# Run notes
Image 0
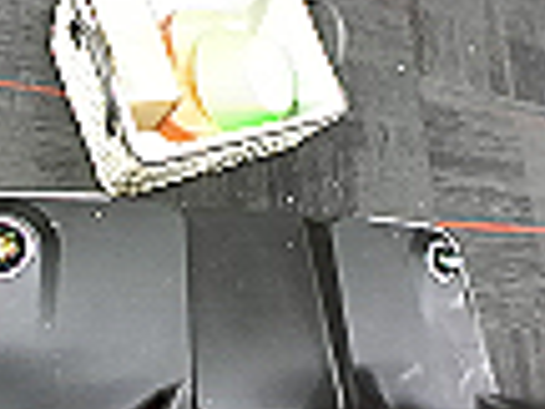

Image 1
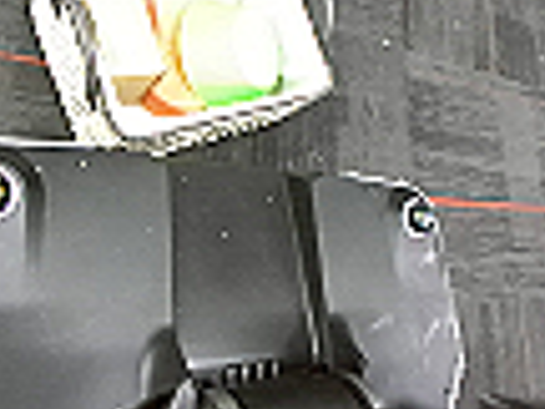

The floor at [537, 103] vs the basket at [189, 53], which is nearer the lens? the basket
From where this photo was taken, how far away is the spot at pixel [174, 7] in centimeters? 73.4 cm
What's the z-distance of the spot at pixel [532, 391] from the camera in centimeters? 121.1 cm
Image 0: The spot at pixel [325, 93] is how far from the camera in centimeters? 78.7 cm
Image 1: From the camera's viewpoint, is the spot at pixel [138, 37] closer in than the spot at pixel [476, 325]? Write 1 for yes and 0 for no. 1
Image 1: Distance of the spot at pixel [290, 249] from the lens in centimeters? 59.3 cm
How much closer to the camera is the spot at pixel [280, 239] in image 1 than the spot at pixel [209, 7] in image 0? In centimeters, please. 20.8 cm
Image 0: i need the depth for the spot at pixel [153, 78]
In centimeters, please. 62.9 cm
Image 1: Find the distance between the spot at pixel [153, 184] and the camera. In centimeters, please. 47.8 cm
